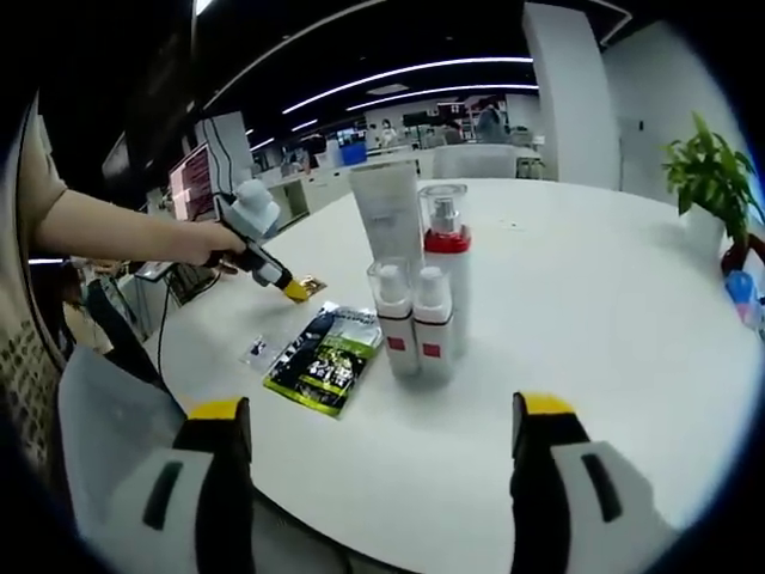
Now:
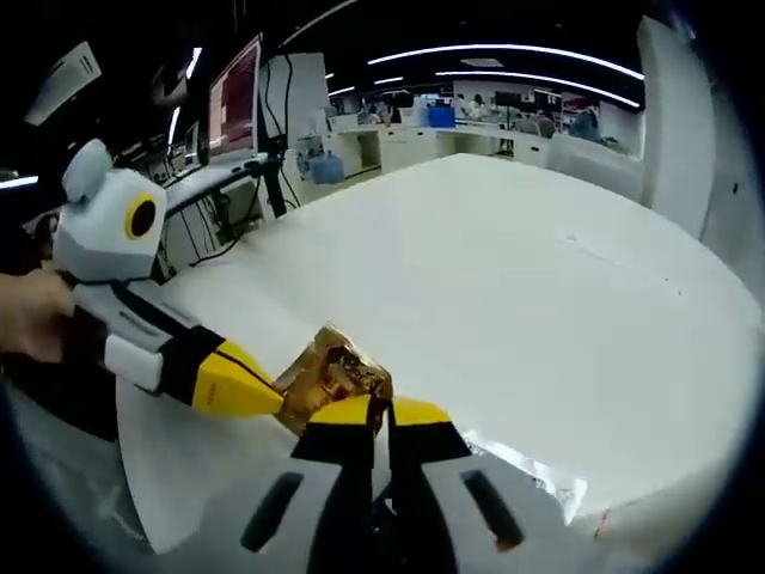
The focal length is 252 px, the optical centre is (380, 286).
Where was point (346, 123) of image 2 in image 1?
[271, 178]
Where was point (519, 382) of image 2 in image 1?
[360, 289]
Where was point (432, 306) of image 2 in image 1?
[323, 275]
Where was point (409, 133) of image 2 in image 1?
[327, 176]
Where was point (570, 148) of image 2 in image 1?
[452, 155]
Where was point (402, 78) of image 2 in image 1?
[316, 120]
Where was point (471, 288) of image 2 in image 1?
[343, 264]
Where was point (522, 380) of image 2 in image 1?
[362, 288]
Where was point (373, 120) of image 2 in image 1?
[295, 168]
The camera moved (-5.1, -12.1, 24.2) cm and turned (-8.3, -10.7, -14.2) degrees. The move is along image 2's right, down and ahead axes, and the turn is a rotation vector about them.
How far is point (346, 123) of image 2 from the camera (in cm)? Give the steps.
Match in image 1: (271, 178)
Lens distortion: too large to triangulate
Depth ≈ 303.4 cm
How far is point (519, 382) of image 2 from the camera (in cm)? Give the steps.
Match in image 1: (360, 289)
Lens distortion: too large to triangulate
Depth ≈ 15.2 cm
